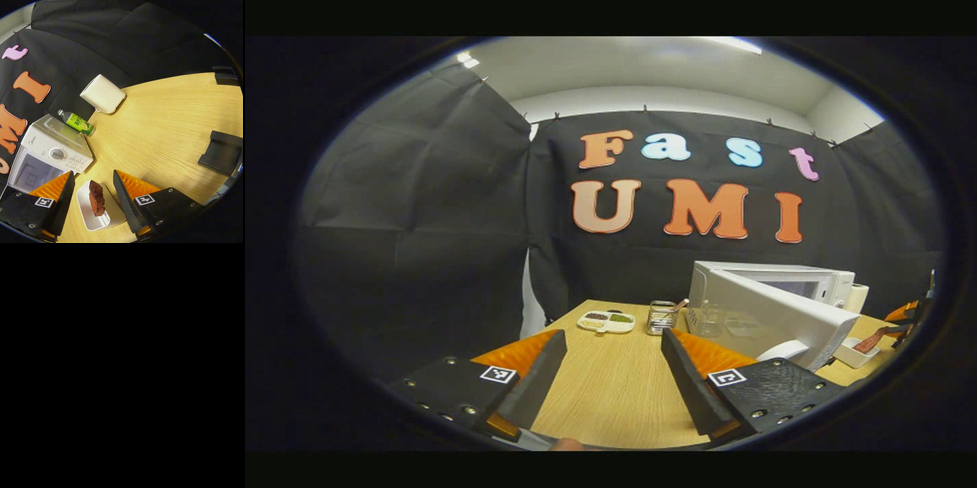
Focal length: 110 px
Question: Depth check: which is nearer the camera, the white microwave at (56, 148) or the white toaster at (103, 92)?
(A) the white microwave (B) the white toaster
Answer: A

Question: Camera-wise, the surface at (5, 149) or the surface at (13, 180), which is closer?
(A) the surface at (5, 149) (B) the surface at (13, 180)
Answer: B

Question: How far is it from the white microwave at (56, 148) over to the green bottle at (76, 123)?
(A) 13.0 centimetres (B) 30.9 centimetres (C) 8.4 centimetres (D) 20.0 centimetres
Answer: D

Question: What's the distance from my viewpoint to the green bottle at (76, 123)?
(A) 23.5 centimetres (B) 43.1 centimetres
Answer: B

